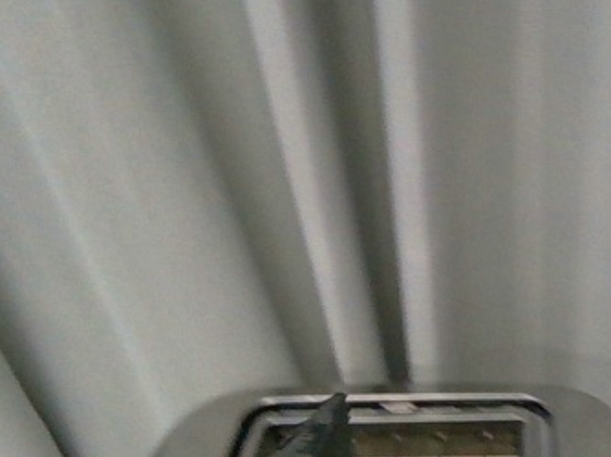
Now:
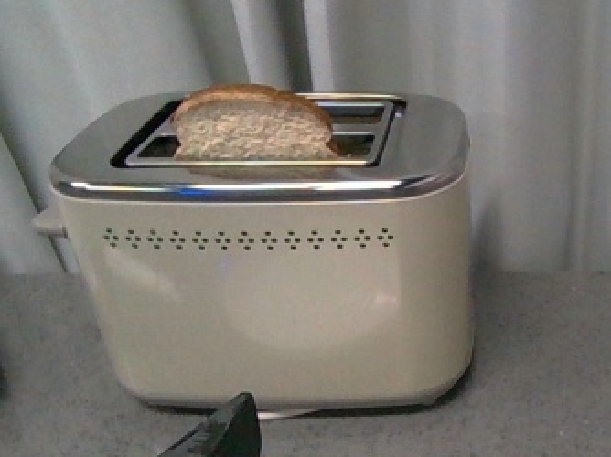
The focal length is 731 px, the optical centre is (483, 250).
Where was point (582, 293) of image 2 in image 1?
out of view
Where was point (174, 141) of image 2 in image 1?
out of view
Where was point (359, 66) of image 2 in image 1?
[465, 315]
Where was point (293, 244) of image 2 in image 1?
out of view
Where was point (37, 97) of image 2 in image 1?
[71, 356]
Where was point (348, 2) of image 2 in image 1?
[455, 250]
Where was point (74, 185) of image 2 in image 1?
out of view
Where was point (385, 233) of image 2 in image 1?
out of view
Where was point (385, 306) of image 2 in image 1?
out of view
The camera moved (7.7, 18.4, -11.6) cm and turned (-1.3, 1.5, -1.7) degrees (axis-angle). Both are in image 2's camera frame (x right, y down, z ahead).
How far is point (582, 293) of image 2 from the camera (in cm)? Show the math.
Match in image 1: out of view, so can't triangulate
Estimated depth ≈ 64.5 cm
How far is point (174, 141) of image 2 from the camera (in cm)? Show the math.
Match in image 1: out of view, so can't triangulate
Estimated depth ≈ 46.8 cm
